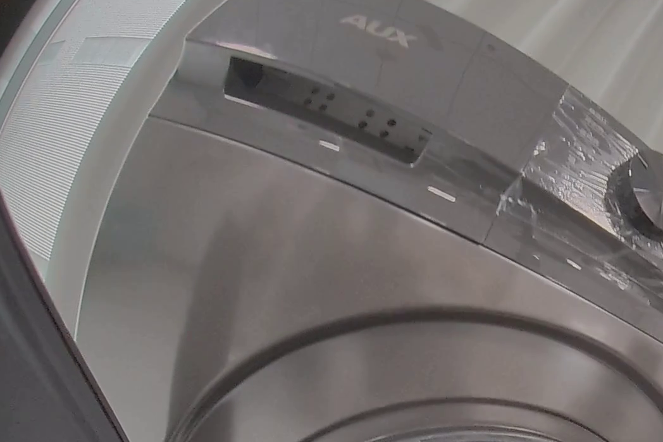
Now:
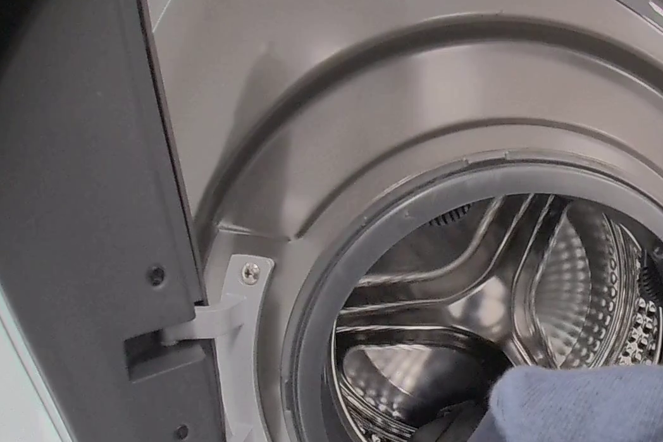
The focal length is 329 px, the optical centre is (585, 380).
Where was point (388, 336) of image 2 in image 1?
out of view
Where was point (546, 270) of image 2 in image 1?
hidden
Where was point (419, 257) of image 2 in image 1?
hidden
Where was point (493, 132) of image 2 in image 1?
[412, 415]
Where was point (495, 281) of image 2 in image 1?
hidden
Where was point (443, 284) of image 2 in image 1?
hidden
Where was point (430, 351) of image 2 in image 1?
out of view
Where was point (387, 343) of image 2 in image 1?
out of view
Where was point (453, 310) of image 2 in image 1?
out of view
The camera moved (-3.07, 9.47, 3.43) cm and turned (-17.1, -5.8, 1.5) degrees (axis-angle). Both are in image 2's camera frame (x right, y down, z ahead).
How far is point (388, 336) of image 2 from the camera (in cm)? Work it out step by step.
In image 1: out of view, so can't triangulate
Depth by eye ≈ 42.2 cm
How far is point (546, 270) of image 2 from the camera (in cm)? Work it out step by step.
In image 1: hidden, so can't triangulate
Depth by eye ≈ 48.1 cm
